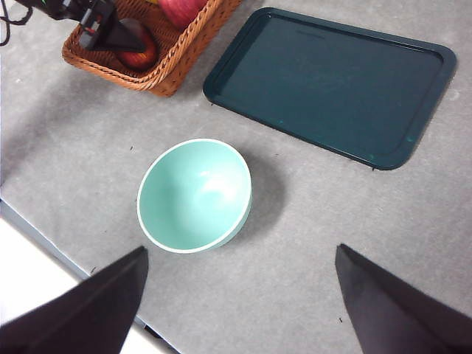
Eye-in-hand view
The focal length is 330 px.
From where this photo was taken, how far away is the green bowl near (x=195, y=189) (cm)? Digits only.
38.4
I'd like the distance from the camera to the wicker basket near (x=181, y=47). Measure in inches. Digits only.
15.9
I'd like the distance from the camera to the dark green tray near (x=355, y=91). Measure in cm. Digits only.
38.2
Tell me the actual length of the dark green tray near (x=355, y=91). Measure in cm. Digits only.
26.7
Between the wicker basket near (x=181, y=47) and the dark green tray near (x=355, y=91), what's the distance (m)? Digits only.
0.213
